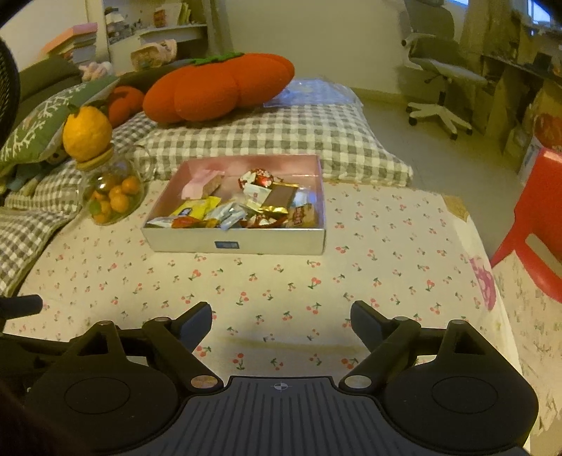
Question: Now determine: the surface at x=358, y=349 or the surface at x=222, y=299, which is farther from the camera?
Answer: The surface at x=222, y=299.

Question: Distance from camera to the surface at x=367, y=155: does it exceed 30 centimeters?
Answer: Yes.

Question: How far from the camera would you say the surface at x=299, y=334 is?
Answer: 26.3 centimeters.

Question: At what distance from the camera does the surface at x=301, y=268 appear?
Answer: 32.5 centimeters.

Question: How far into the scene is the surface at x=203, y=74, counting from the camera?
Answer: 43.2 centimeters.

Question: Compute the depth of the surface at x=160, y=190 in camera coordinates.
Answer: 46.8 centimeters.

